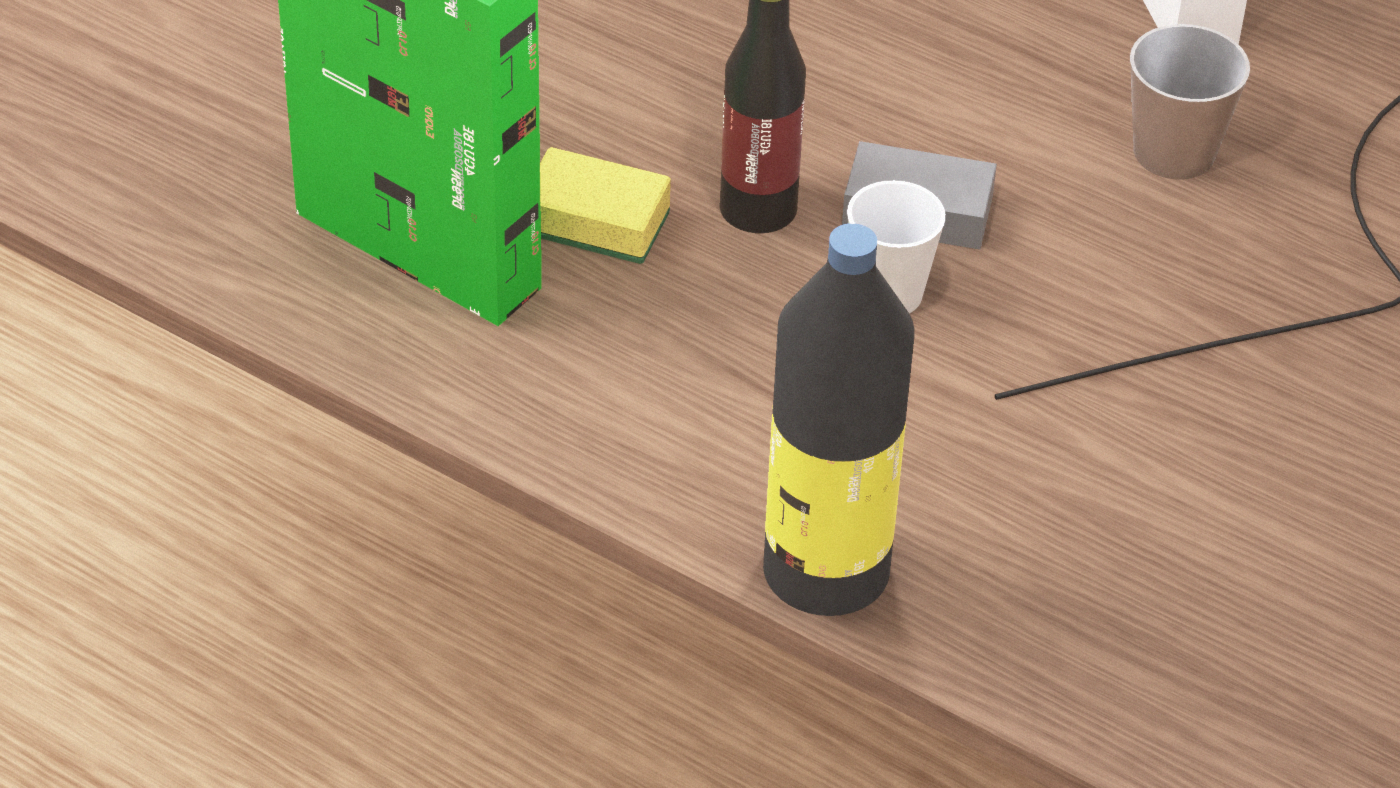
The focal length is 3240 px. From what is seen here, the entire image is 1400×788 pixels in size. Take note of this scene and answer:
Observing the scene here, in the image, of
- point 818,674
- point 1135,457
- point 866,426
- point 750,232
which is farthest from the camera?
point 818,674

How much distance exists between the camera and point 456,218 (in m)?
2.352

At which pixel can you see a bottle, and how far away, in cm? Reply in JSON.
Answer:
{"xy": [837, 432], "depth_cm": 208.4}

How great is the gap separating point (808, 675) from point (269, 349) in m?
0.846

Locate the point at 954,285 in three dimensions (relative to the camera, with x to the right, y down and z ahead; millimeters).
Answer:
(192, -82, 2444)

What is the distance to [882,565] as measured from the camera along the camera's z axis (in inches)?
86.81

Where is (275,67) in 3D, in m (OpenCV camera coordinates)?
(-0.340, -0.262, 2.599)

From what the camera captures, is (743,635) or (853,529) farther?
(743,635)

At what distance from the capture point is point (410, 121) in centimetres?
231.6

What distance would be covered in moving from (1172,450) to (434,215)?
1.841 feet

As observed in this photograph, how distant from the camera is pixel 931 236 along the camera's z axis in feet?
7.746

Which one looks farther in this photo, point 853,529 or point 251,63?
point 251,63

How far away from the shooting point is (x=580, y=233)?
8.034 feet

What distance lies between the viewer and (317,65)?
2347 millimetres

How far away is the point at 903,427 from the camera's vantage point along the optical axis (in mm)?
2123

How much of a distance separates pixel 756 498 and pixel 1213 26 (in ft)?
2.060

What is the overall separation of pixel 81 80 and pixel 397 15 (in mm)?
434

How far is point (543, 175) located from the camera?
246.3 cm
